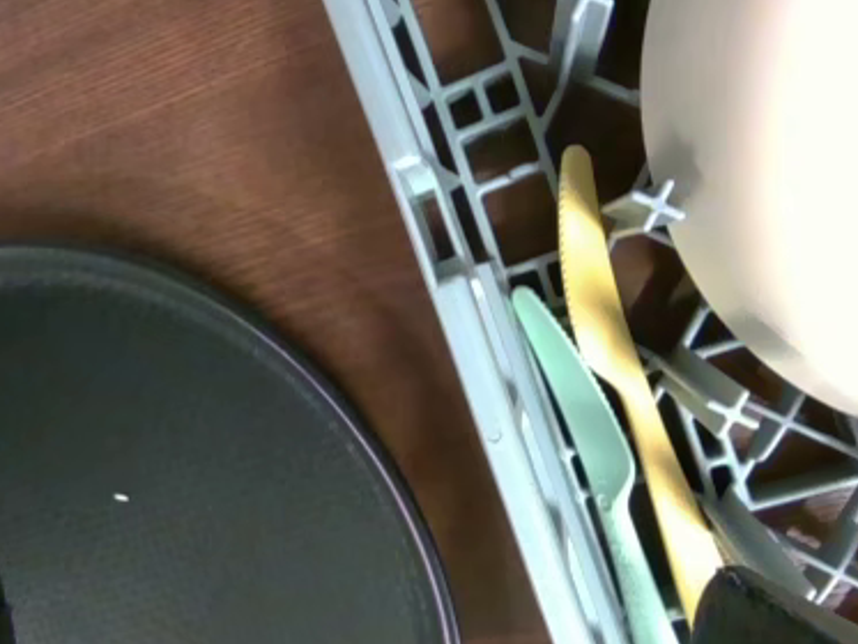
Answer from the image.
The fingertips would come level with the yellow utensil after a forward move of one hundred fifty-eight millimetres.
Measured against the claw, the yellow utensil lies right.
